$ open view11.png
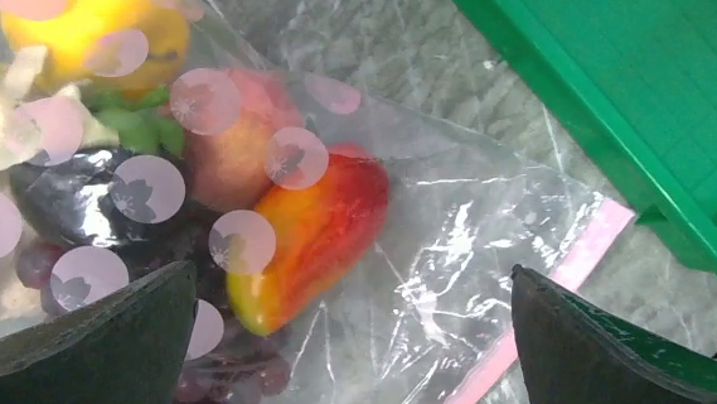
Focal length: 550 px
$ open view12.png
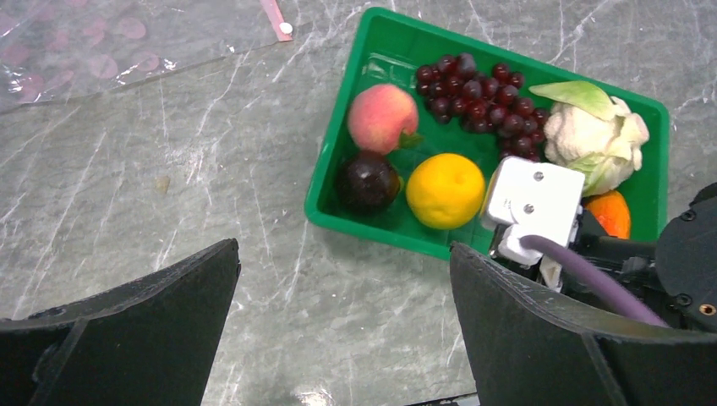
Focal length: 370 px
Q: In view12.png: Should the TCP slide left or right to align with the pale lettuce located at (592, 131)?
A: right
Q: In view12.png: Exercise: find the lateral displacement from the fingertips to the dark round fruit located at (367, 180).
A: right by 1.4 centimeters
